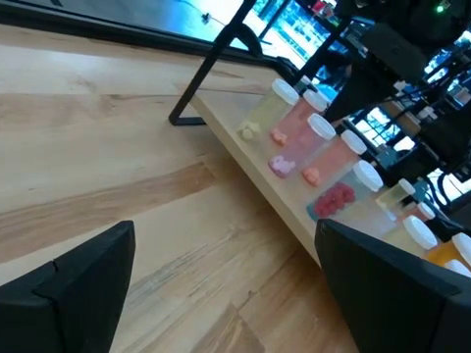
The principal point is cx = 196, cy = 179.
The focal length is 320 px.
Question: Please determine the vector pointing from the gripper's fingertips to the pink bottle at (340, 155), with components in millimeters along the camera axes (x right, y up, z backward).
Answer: (127, 42, -191)

